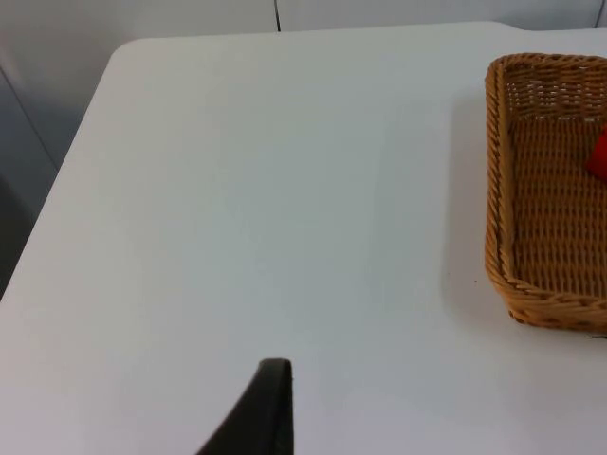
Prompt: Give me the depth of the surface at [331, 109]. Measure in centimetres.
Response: 63.8 cm

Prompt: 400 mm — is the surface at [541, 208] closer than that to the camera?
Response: No

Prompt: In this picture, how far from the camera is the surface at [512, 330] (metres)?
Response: 0.445 m

